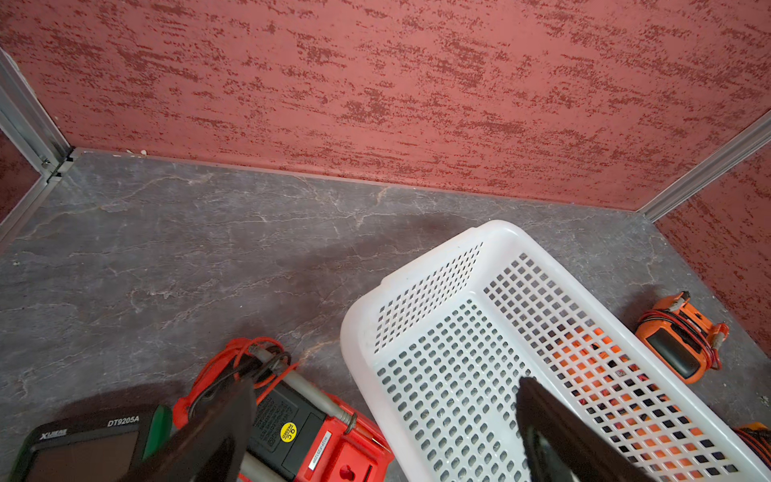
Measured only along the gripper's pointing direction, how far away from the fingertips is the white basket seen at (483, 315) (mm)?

about 228 millimeters

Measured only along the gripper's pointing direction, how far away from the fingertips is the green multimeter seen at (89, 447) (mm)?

about 50 millimeters

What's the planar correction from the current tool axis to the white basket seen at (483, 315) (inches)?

right: 5.5 inches and down: 6.7 inches

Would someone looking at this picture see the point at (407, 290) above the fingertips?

yes

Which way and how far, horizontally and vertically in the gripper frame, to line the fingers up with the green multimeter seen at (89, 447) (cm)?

left: 21.5 centimeters and down: 12.9 centimeters

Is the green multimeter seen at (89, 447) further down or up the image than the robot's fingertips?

down

